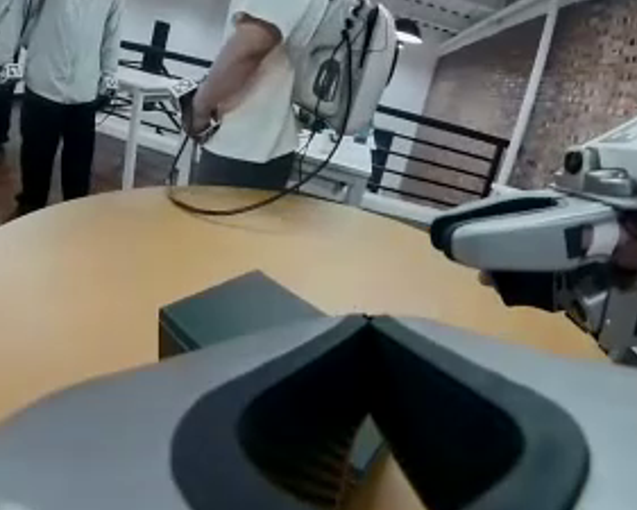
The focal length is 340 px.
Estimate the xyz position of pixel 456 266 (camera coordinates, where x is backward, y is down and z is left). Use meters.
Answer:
(-0.751, 0.036, -0.309)

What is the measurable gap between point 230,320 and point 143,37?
5400 mm

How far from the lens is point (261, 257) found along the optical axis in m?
0.62

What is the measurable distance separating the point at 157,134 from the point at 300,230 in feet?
10.28

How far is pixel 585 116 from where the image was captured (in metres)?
1.86

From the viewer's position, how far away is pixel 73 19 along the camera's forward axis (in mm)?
1076

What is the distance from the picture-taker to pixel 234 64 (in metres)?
0.69

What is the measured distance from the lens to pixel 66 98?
4.221ft

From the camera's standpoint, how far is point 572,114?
6.545 ft

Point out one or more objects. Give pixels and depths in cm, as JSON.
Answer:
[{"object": "box", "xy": [230, 311], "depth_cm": 32.4}]

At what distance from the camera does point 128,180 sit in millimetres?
2081

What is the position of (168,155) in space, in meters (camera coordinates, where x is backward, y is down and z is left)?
(-3.049, -0.878, 1.437)

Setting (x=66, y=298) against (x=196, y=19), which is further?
(x=196, y=19)

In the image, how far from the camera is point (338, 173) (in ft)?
4.30

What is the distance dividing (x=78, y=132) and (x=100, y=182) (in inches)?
31.37

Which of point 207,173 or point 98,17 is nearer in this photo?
point 207,173

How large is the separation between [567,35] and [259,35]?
2.85 meters

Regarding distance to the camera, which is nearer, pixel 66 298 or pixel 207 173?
pixel 66 298
